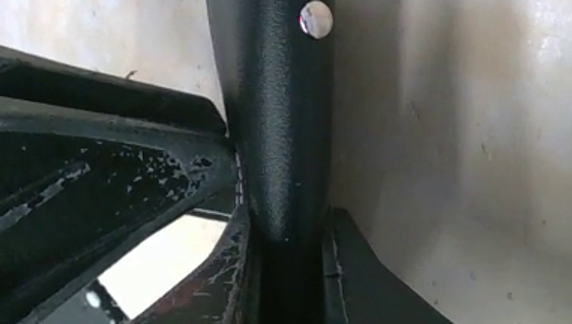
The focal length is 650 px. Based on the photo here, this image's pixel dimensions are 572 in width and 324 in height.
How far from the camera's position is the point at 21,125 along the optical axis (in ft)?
0.447

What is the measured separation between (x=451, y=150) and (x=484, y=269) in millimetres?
26

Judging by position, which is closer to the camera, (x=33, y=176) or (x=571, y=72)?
(x=571, y=72)

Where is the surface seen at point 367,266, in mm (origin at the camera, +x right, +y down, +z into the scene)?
(13, 17, 106)

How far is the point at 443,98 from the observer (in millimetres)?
137

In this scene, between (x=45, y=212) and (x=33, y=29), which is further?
(x=33, y=29)

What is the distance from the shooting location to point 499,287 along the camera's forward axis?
5.33 inches

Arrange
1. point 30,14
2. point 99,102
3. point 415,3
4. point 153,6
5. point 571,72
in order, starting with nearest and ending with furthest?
point 571,72 < point 415,3 < point 99,102 < point 153,6 < point 30,14

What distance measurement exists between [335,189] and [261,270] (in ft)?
0.160

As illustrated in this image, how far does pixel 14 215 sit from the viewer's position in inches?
5.75

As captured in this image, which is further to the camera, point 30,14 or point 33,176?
point 30,14

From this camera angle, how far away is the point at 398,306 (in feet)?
0.290

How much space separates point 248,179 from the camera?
0.454 feet

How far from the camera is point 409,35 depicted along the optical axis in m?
0.141

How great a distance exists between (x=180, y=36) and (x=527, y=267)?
133 mm

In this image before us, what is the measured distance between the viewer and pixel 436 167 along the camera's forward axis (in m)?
0.142

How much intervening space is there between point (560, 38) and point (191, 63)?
12.5cm

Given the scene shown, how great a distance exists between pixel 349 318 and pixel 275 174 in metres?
0.047

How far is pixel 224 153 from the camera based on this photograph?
15.9cm

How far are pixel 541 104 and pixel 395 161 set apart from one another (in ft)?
0.131

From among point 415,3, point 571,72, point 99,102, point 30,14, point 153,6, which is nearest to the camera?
point 571,72

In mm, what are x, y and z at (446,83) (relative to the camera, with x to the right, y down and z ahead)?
(34, -17, 136)

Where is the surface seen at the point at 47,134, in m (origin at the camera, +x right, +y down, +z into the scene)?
(-0.051, -0.006, 0.141)
